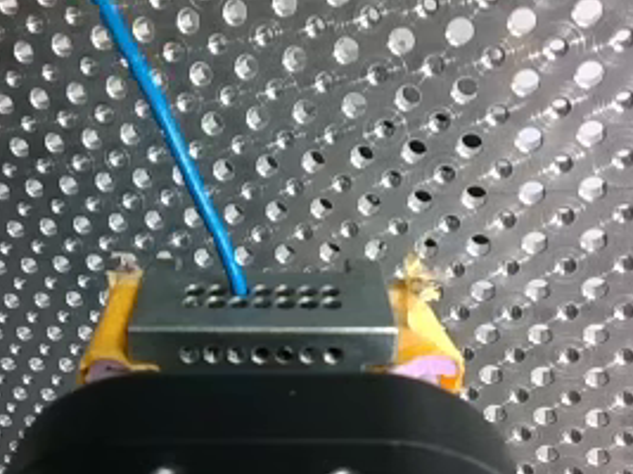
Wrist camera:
I need to know: is pixel 178,233 nearer the camera than pixel 608,8 is? Reply YES or NO.

NO.

Find the distance between pixel 392,17 and pixel 178,233. I need it in centimeters.

About 13.3 centimetres.

Which would the camera see as farther away: pixel 245,415 or pixel 392,17?

Pixel 392,17.

What's the camera's distance to pixel 404,442 (centimeters)?

About 7.7 centimetres.

depth of pixel 423,88
I need it in centimeters.

About 26.2 centimetres.

Along the viewing direction, how far away is pixel 432,167 (centimeters)?

About 27.4 centimetres.

